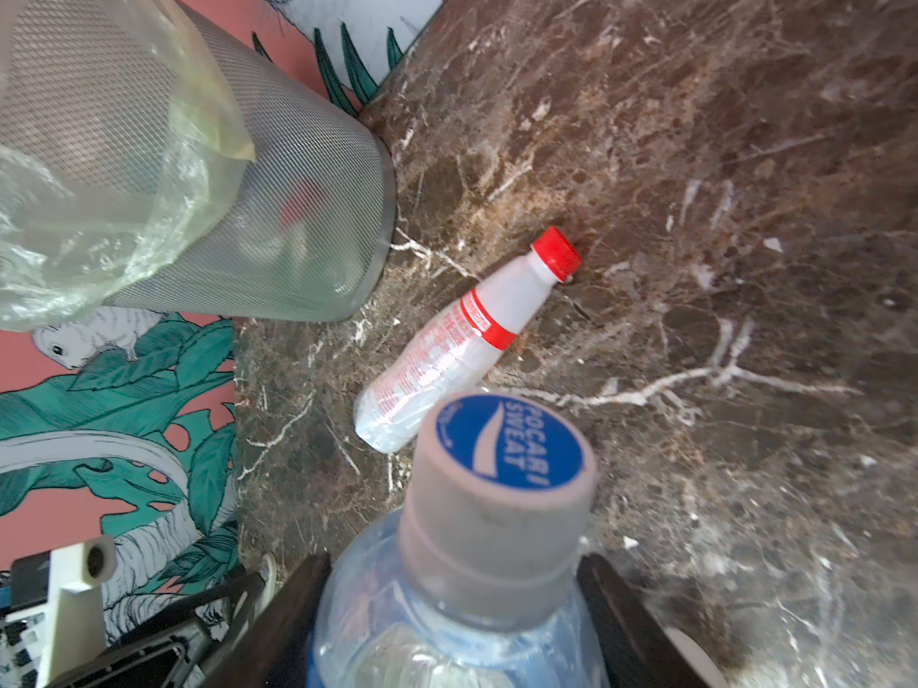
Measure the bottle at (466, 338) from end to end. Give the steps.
Physical span ≈ 20.0 cm
Endpoints: (367, 442), (563, 237)
Apparent span = √((563 - 367)² + (442 - 237)²) = 284 px
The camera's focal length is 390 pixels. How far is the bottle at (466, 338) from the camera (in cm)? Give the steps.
Distance = focal length · physical span / apparent span = 390 · 20.0 / 284 = 27.5 cm
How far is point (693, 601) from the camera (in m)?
0.201
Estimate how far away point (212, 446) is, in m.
0.698
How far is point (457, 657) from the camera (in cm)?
6.6
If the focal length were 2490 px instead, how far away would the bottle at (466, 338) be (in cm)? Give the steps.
Distance = focal length · physical span / apparent span = 2490 · 20.0 / 284 = 175.4 cm
